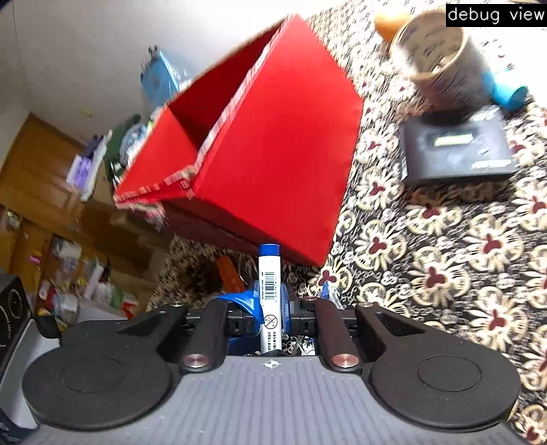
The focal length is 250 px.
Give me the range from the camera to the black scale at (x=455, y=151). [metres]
0.139 m
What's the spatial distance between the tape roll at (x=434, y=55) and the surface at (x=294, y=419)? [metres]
0.287 m
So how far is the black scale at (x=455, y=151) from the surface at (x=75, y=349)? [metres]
0.220 m
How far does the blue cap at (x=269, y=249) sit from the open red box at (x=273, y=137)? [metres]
0.083 m
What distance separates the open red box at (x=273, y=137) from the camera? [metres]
0.159 m
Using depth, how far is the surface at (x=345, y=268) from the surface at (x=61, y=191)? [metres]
2.671 m
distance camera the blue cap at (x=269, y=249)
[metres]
0.109 m
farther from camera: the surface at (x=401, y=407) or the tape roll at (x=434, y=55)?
The tape roll at (x=434, y=55)
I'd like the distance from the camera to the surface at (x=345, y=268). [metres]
0.190 m
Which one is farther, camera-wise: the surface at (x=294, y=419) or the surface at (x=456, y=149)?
The surface at (x=456, y=149)
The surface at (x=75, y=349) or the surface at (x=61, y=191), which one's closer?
The surface at (x=75, y=349)
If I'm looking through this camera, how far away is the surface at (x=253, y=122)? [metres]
0.146 m
